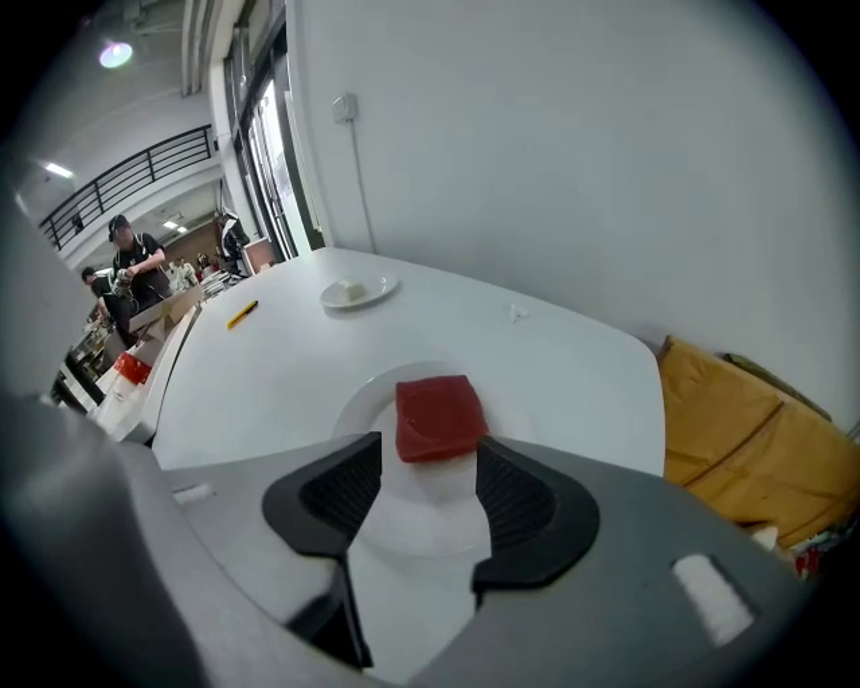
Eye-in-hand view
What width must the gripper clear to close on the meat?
2.4 inches.
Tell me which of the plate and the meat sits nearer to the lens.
The meat.
